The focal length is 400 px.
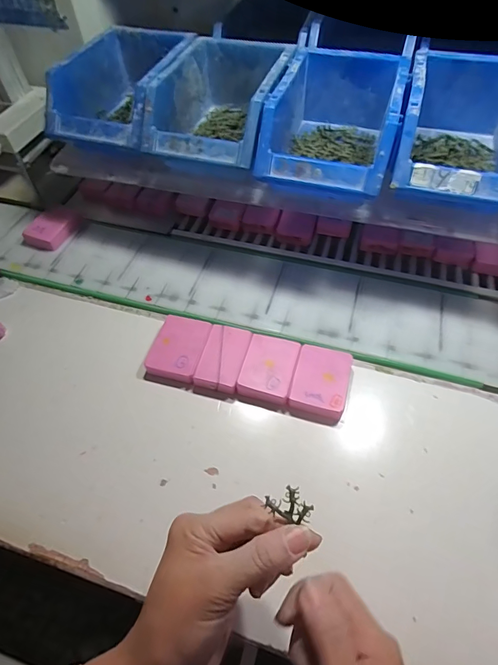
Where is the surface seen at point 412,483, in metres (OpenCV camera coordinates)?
(0.144, 0.133, 0.349)

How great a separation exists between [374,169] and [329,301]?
0.152m

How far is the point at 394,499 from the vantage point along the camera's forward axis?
0.343 meters

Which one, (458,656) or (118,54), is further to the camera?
(118,54)

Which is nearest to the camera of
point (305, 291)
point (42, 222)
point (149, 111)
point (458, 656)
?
point (458, 656)

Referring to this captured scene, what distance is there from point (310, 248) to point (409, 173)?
175 mm

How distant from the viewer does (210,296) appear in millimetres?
468

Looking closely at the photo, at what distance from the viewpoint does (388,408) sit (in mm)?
391

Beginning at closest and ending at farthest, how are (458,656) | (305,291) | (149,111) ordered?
(458,656)
(149,111)
(305,291)

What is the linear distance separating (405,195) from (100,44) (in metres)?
0.397

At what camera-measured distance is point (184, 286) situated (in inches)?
18.73

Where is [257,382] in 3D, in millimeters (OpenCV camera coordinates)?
(8, 49, 388)

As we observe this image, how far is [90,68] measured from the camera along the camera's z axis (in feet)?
1.515

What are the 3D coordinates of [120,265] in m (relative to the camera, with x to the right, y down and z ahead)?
(-0.163, -0.085, 0.501)

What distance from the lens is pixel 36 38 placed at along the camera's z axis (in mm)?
556

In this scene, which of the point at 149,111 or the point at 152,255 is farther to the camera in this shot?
the point at 152,255

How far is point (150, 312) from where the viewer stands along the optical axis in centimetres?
46.4

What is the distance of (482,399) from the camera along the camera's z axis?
39.4 cm

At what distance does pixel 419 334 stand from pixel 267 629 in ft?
1.008

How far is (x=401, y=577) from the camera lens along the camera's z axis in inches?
12.09

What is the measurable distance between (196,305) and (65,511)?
24.2 cm

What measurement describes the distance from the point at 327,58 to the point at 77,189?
0.394 meters

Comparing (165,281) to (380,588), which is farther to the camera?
(165,281)
